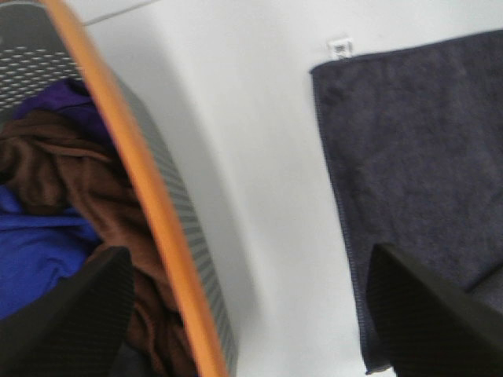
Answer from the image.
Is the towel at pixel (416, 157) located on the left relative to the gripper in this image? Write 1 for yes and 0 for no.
0
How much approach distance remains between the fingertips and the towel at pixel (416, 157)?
~29.0 centimetres
